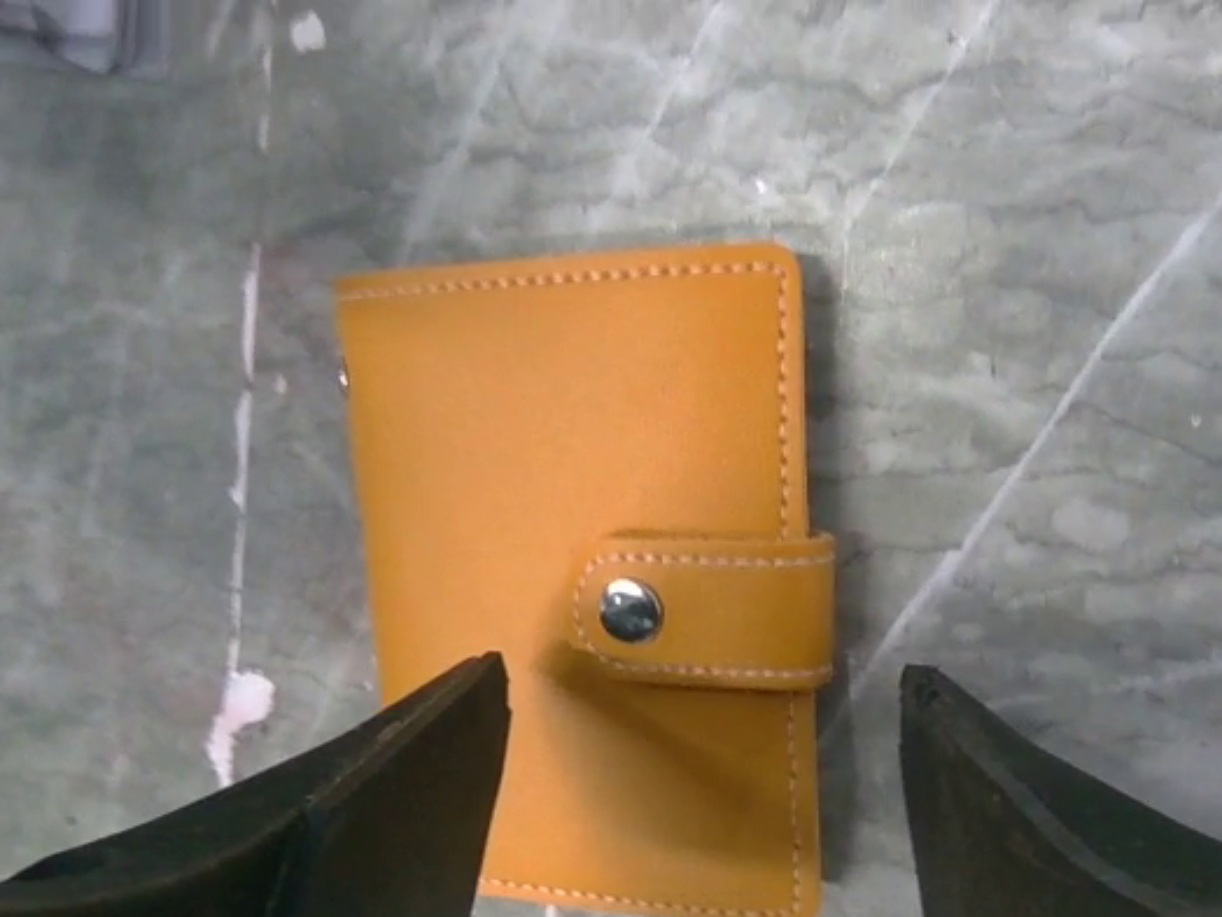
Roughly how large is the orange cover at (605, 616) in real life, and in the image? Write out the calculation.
Actual size ≈ 10.3 cm
Edge pixels: (563, 257), (641, 913)
Apparent size = √((641 − 563)² + (913 − 257)²) = 661 px
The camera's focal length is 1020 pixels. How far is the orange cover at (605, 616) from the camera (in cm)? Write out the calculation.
Depth = focal length × actual size ÷ apparent size = 1020 × 10.3 ÷ 661 = 15.9 cm
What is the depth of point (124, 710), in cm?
22.1
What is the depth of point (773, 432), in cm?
14.2
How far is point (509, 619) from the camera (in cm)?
16.1
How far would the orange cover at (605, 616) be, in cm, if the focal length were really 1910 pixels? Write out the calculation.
Depth = focal length × actual size ÷ apparent size = 1910 × 10.3 ÷ 661 = 29.8 cm
